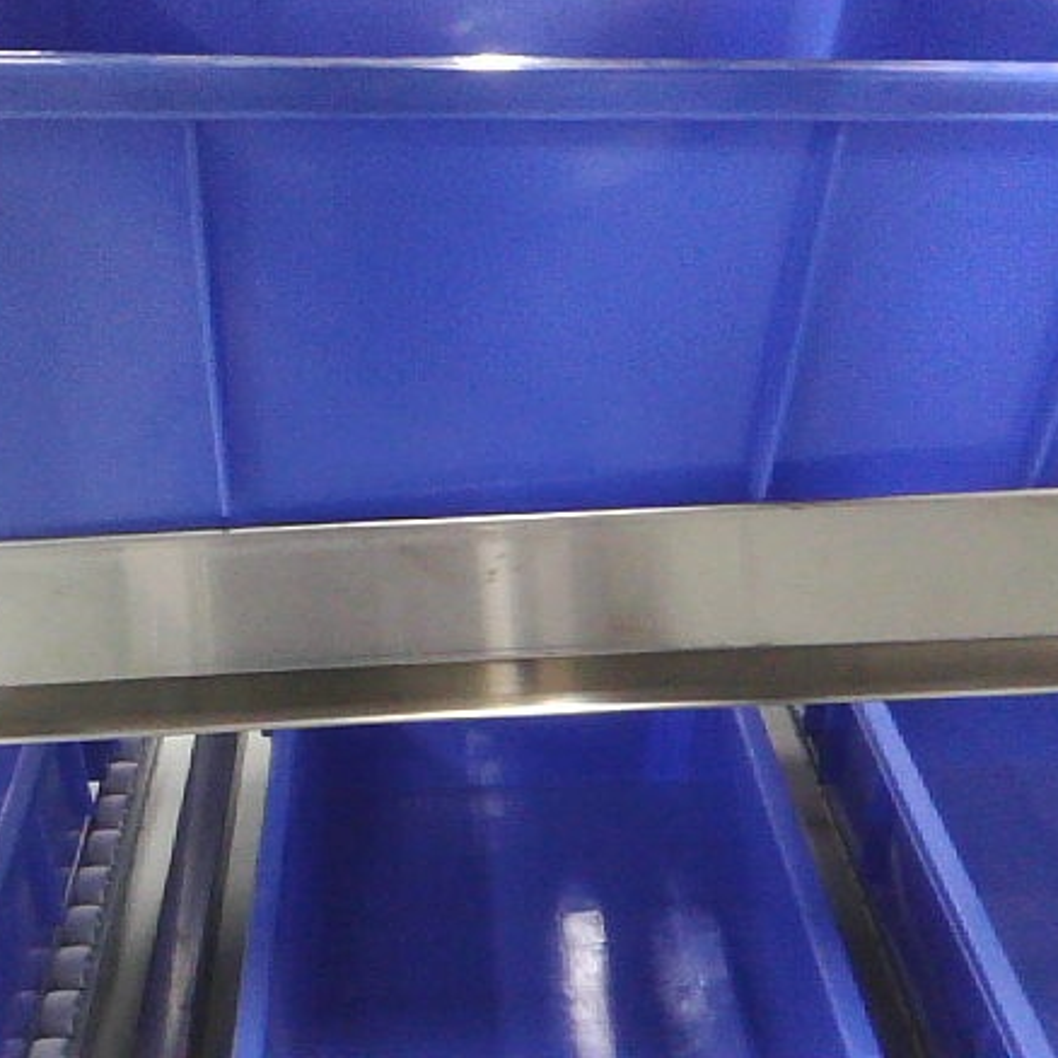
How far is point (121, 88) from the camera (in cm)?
32.5
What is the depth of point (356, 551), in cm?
43.1
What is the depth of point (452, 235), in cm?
37.1
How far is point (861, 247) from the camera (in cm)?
39.1
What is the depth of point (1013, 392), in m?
0.428
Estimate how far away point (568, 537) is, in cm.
43.2
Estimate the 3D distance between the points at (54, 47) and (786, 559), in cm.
47.5
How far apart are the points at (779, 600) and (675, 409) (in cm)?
9.1
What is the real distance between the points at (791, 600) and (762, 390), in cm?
8.8
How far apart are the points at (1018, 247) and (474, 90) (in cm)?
19.5
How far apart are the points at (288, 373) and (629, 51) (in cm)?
37.4
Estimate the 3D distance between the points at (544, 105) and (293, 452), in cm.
14.8
